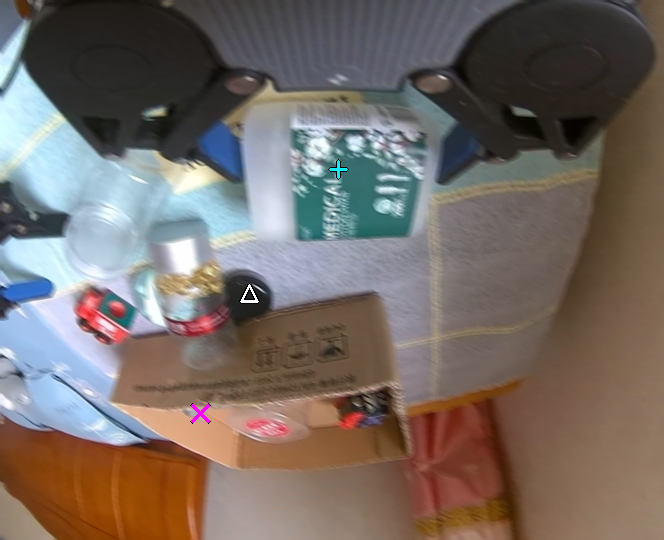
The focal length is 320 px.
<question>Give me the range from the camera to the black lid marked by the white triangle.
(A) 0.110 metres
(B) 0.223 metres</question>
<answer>(B) 0.223 metres</answer>
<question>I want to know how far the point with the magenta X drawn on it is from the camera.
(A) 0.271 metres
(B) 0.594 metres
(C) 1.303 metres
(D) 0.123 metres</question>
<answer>(A) 0.271 metres</answer>
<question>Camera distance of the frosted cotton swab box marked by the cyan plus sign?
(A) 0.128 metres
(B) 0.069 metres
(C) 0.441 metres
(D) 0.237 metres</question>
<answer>(A) 0.128 metres</answer>
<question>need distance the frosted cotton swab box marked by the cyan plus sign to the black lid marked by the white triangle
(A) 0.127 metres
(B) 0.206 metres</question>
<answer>(A) 0.127 metres</answer>
